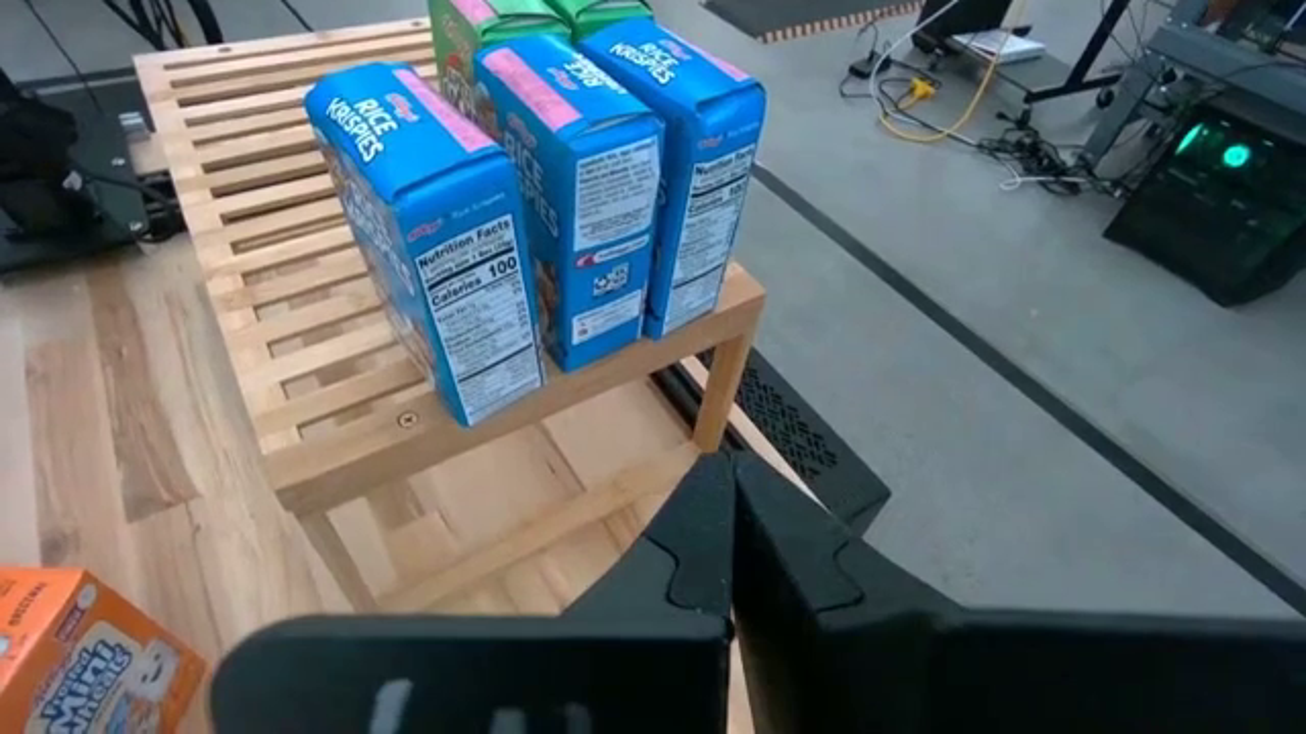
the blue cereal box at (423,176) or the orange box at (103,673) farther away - the orange box
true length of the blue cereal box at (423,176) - 14 centimeters
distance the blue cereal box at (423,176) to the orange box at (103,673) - 28 centimeters
